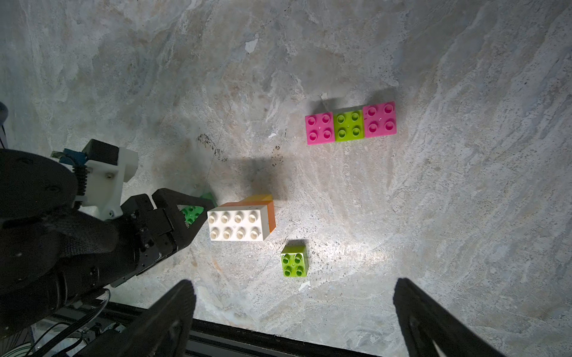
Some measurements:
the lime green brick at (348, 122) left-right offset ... right by 6.6 cm
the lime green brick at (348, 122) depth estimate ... 24.0 cm
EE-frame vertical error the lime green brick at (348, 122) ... up by 3.4 cm
